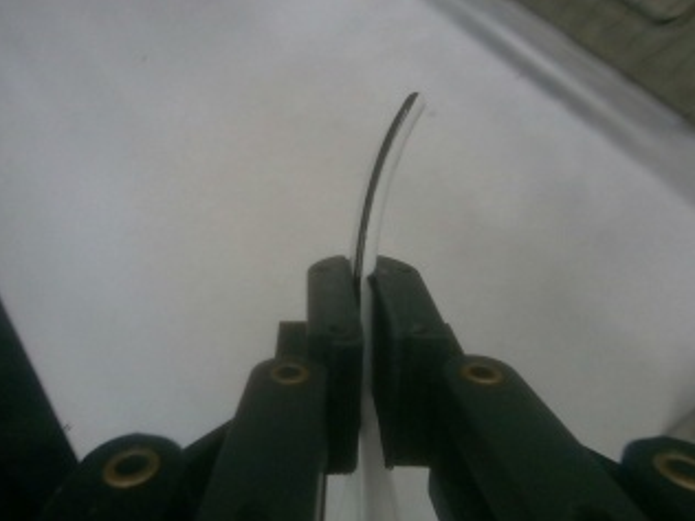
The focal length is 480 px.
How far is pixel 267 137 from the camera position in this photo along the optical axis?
0.213 m

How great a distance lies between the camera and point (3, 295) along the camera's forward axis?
21.0 cm

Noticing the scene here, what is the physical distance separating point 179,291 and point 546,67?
0.588 ft

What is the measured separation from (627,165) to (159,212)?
0.630 ft

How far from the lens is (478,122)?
0.200 metres

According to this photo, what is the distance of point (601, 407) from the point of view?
0.165 m

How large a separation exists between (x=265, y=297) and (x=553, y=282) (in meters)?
0.109

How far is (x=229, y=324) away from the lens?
19.0 cm

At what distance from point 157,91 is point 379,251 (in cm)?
13.9

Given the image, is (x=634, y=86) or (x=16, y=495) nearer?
(x=634, y=86)

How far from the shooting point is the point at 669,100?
184mm

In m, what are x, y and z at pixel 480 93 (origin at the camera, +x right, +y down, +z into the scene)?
(0.055, -0.070, 0.204)

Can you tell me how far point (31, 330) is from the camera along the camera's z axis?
0.202 m

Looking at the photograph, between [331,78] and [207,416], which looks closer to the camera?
[207,416]

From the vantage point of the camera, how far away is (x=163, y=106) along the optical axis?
0.226m

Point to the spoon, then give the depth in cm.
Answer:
(383, 163), 19.8 cm

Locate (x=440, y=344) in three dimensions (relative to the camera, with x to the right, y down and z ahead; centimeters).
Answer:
(1.4, 1.3, 7.6)
